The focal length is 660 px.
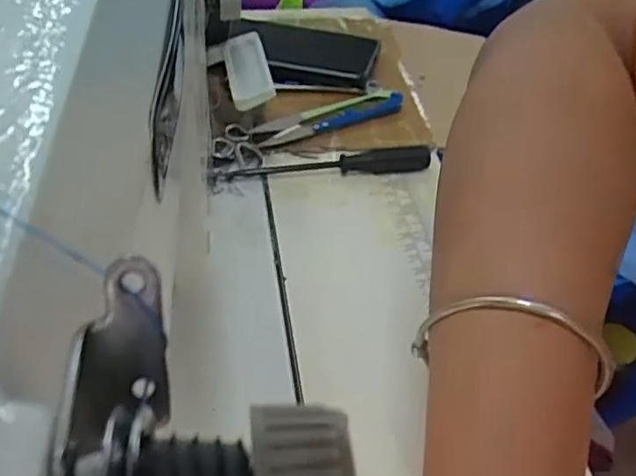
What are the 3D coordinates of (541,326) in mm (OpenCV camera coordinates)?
(67, 27, 198)

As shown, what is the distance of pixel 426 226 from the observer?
1.328 feet

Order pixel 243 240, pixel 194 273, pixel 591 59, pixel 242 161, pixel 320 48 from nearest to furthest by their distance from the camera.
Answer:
pixel 591 59 → pixel 194 273 → pixel 243 240 → pixel 242 161 → pixel 320 48

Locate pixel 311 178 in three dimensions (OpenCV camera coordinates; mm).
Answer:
(-4, -39, 440)

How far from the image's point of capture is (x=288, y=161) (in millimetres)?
449

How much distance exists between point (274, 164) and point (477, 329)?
265mm

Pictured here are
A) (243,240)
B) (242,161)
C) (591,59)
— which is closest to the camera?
(591,59)

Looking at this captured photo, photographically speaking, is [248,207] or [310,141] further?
[310,141]

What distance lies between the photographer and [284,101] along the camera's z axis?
1.644 feet

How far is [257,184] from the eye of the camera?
0.430 metres

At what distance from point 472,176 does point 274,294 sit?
6.52 inches

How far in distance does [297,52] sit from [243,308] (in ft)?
0.781

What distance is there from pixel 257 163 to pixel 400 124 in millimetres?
114

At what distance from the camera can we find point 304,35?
55.3cm

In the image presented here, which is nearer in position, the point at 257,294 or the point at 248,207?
the point at 257,294

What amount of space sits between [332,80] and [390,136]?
0.231 feet

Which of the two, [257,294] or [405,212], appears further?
[405,212]

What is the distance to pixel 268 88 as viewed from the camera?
38.6 centimetres

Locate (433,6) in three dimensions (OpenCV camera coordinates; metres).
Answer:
(0.161, -0.325, 0.940)

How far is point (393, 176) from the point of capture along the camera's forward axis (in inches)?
17.41

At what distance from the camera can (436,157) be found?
1.517 ft

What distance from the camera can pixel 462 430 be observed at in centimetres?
18.7

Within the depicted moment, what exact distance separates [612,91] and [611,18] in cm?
2.7
